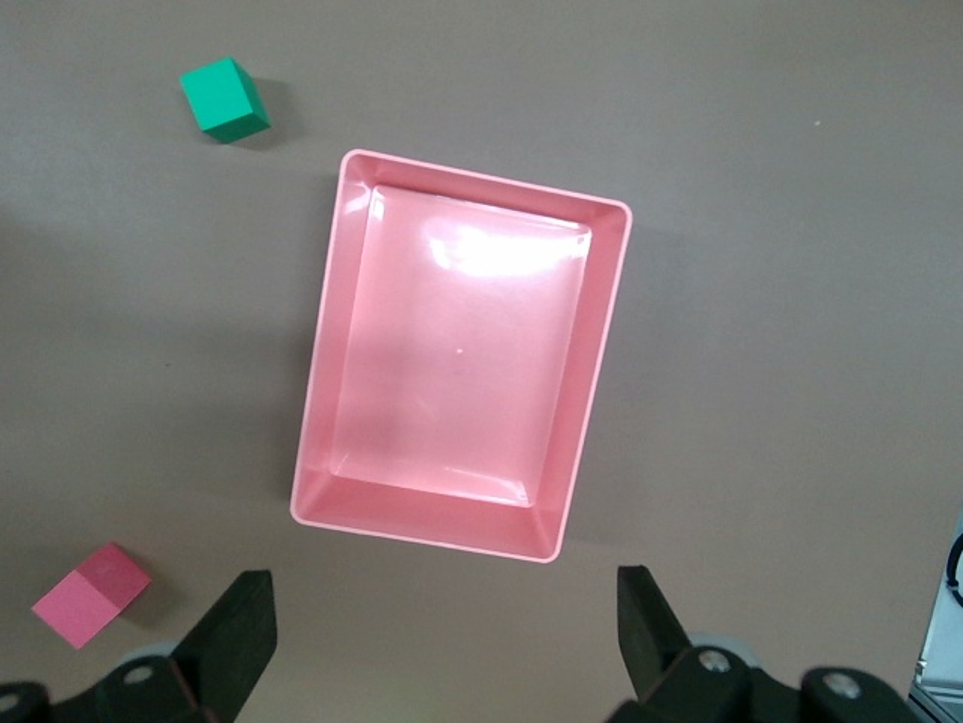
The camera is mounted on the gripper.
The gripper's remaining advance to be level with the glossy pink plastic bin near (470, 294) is 428 millimetres.
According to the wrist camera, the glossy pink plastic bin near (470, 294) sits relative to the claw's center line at 80 millimetres up.
